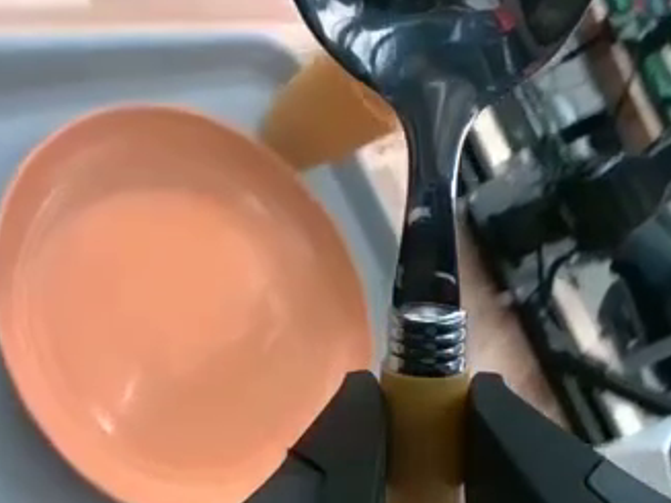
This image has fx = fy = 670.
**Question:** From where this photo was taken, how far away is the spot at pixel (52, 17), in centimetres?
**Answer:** ~42.3 centimetres

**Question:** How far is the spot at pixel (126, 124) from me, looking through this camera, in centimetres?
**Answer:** ~39.5 centimetres

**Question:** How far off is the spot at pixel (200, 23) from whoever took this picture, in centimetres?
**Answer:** ~51.9 centimetres

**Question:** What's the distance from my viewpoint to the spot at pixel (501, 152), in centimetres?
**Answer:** ~80.3 centimetres

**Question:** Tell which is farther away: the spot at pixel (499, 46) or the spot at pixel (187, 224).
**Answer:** The spot at pixel (187, 224)

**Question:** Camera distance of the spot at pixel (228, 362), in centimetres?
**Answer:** ~41.6 centimetres

